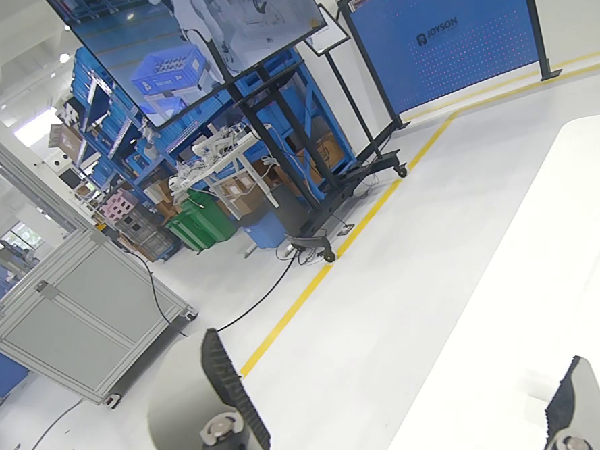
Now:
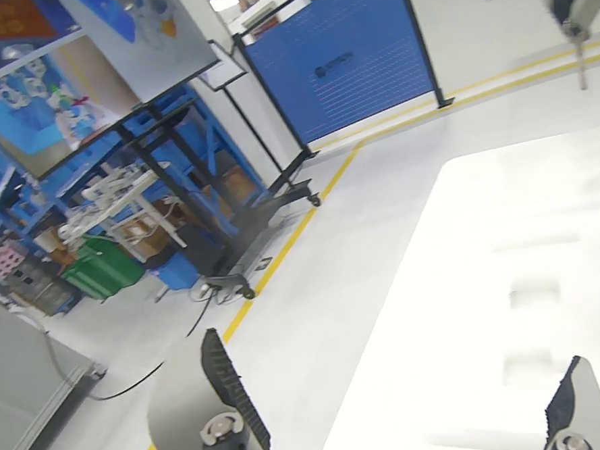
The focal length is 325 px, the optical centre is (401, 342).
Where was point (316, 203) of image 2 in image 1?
[402, 174]
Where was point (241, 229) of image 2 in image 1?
[328, 195]
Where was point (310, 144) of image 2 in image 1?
[401, 114]
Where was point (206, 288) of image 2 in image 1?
[290, 249]
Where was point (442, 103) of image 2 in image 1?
[547, 75]
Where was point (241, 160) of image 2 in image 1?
[334, 127]
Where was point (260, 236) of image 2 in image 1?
[345, 203]
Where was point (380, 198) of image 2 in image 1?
[468, 172]
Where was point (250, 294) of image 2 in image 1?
[331, 257]
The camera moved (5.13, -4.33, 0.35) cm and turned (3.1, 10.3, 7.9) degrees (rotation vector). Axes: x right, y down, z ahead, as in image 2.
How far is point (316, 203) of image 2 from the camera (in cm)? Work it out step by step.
Match in image 1: (402, 174)
Lens distortion: small
Corrected for the turn = (402, 174) rotated by (-3.1, -10.3, -7.9) degrees = (322, 198)
Parallax in x = 322 − 316 = 6 px, too small to triangulate
Estimated depth ≈ 244.5 cm
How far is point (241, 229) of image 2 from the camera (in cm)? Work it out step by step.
Match in image 1: (328, 195)
Lens distortion: small
Corrected for the turn = (328, 195) rotated by (-3.1, -10.3, -7.9) degrees = (246, 223)
Parallax in y = 223 − 229 = -6 px, too small to triangulate
Estimated depth ≈ 233.3 cm
